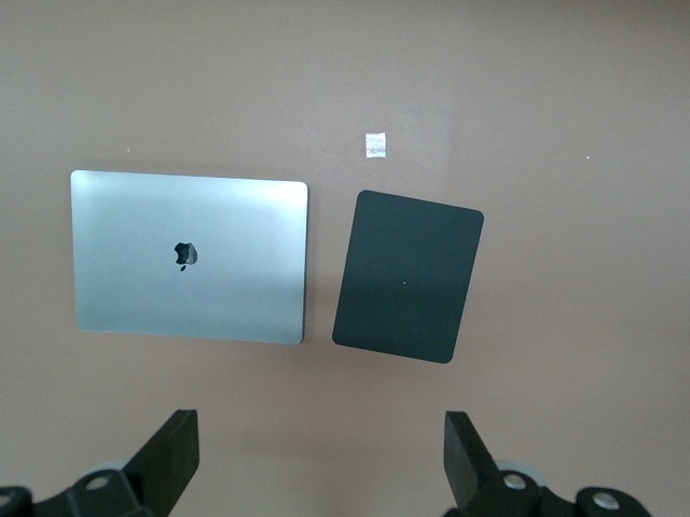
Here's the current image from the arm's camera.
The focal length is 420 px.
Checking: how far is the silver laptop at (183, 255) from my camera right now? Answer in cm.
53.0 cm

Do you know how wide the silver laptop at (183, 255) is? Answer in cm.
20.5 cm

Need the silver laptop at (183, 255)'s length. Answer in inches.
11.7 in

